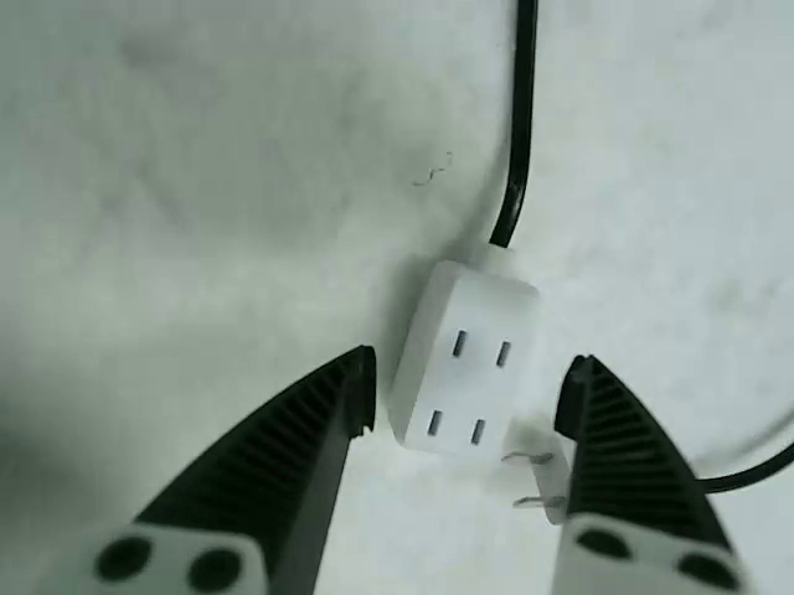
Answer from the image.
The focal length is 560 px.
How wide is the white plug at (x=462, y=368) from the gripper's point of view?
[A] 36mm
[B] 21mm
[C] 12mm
A
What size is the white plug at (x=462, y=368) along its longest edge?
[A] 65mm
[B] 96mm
A
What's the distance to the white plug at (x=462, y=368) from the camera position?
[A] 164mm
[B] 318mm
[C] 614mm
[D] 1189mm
A
